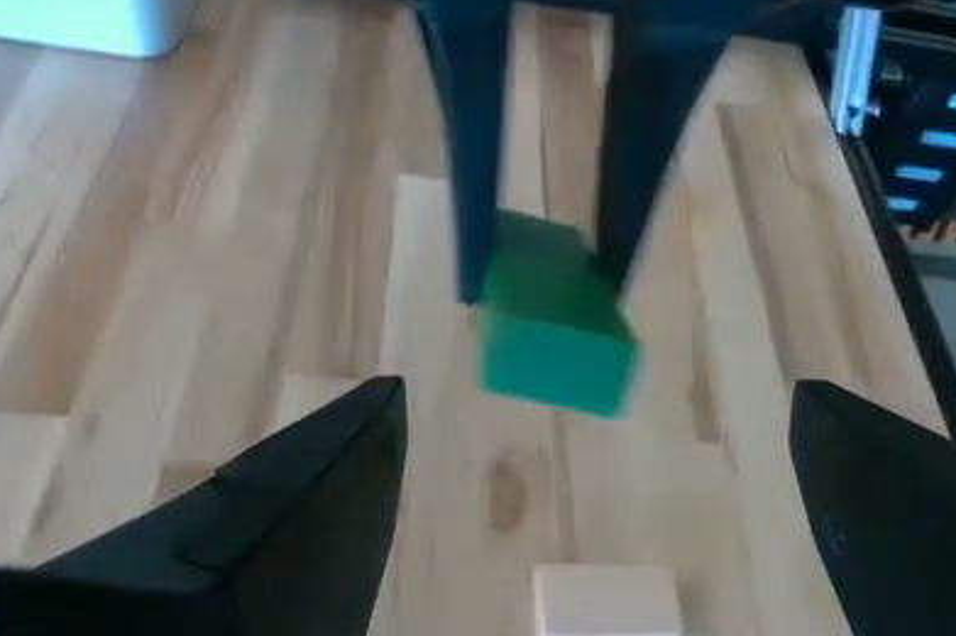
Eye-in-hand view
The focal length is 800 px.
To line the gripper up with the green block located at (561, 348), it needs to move 7 millimeters left.
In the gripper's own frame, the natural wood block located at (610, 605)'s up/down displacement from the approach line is 187 millimeters down.
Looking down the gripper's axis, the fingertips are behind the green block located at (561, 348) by 19 millimeters.
